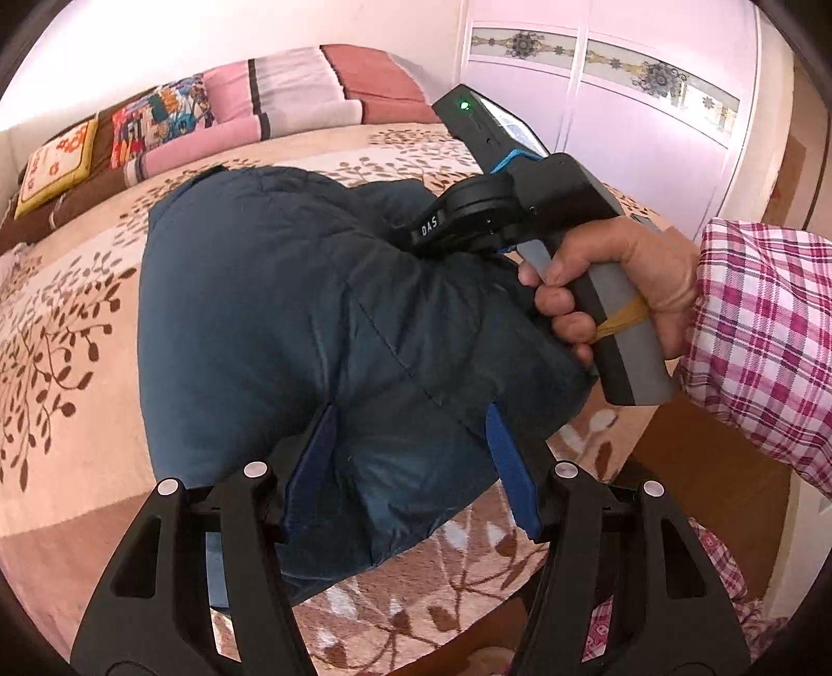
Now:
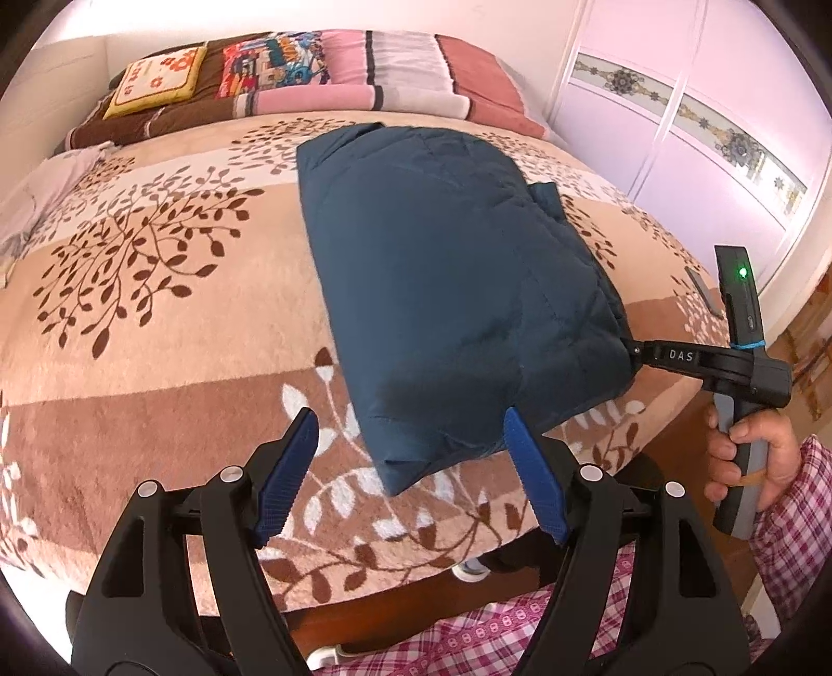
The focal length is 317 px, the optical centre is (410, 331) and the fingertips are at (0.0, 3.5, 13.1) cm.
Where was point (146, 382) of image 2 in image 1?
[58, 513]
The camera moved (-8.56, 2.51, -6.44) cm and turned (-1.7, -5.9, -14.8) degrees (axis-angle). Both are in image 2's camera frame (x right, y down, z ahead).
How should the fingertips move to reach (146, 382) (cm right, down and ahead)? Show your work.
Same point in image 1: (58, 513)
Lens distortion: too large to triangulate
Depth by eye ≈ 18.8 cm
Right of the camera ≈ -21.5 cm
Down from the camera ≈ 4.2 cm
From the fingertips = (right, down, depth) - fingertips = (-21.5, 4.2, 18.8) - (0.0, 3.5, 13.1) = (-21.5, 0.7, 5.7) cm
Would the fingertips close on that exact spot? no
